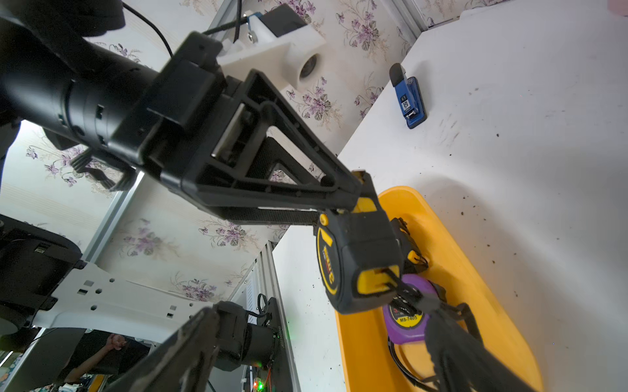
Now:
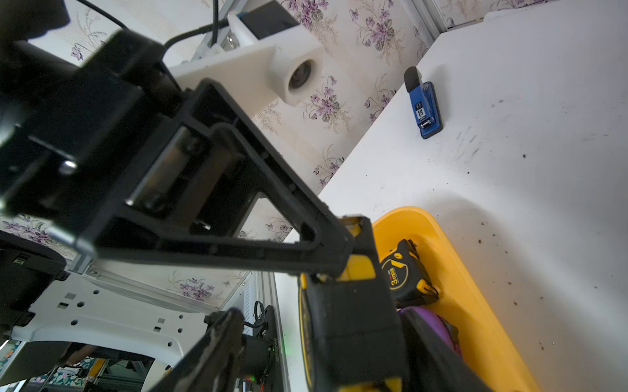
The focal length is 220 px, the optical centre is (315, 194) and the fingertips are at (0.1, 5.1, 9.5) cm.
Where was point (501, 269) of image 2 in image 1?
[481, 234]
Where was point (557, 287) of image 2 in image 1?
[527, 243]
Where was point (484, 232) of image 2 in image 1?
[466, 205]
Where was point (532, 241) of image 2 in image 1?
[506, 207]
